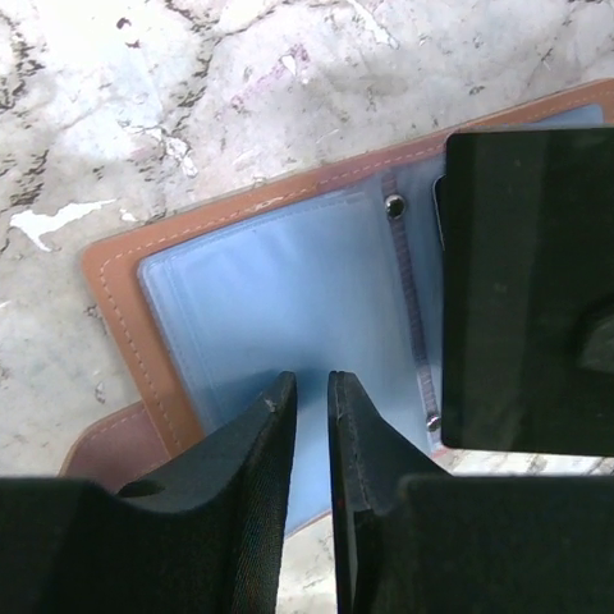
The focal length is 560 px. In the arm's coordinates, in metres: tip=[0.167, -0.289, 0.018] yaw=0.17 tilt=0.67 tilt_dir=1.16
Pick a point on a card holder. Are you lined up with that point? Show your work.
Card holder: pixel (283, 280)
Going straight down, the gripper lands at: (305, 376)
Offset right in the image ~ -0.006 m
Offset up in the image ~ 0.027 m
Image right, in the arm's axes = (cos(yaw), sin(yaw)) = (cos(0.17), sin(0.17)) = (0.986, 0.169)
Image up, in the arm's axes = (-sin(yaw), cos(yaw)) = (-0.169, 0.986)
Move = offset right * image right + offset up * image up = -0.006 * (0.986, 0.169) + 0.027 * (-0.169, 0.986) = (-0.010, 0.026) m
Goal = tip + move = (0.167, -0.289) + (-0.010, 0.026) = (0.157, -0.263) m
Distance to move = sqrt((-0.010)**2 + 0.026**2) = 0.028 m
Lined up (within 0.02 m)? 0.028 >= 0.02, so no
